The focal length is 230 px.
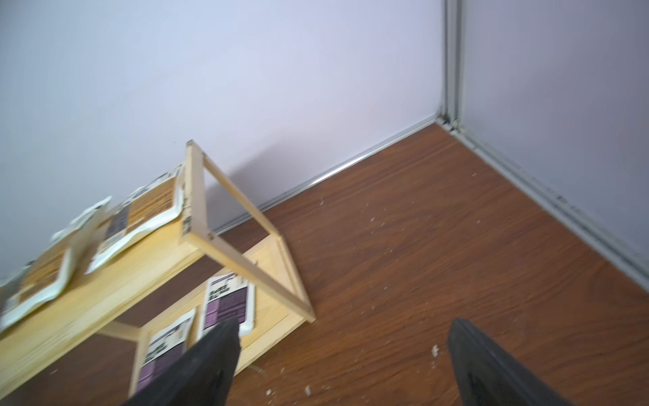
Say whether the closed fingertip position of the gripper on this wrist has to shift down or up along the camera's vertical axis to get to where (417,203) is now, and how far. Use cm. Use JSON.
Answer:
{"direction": "up", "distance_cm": 5.2}

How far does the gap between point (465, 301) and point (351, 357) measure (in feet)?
0.526

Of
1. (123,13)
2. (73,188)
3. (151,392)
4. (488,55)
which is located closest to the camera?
(151,392)

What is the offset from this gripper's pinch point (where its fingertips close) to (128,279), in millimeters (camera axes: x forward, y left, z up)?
(113, 189, -14)

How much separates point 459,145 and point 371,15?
0.272 m

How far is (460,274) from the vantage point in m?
0.311

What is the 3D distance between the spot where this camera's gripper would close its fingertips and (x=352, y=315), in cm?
25.5

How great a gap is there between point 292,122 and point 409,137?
265 mm

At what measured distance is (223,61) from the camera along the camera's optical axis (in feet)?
1.168

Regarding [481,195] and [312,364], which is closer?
[312,364]

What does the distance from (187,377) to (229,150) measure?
1.421 feet

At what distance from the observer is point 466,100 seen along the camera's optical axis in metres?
0.435

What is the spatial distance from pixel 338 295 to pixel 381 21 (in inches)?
16.51

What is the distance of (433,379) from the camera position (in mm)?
255

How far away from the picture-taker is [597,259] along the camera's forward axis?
0.880 feet

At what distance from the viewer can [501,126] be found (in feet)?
1.239

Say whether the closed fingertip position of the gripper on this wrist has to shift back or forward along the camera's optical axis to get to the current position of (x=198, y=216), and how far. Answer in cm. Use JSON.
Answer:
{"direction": "forward", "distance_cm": 11.3}

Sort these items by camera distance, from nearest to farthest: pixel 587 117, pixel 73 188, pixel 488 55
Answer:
pixel 587 117, pixel 488 55, pixel 73 188

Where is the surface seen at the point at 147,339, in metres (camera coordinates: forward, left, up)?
(0.414, 0.340, -0.230)

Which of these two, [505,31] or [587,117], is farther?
[505,31]

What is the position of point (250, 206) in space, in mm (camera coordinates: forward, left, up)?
(372, 134, -4)

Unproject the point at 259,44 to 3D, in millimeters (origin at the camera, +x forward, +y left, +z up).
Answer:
(354, 114, 233)

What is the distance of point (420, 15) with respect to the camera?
381mm

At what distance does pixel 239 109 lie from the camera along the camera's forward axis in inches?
15.95

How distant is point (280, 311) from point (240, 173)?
0.279m

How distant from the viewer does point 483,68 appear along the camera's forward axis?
36.9cm

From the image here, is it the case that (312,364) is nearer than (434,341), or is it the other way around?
(434,341)
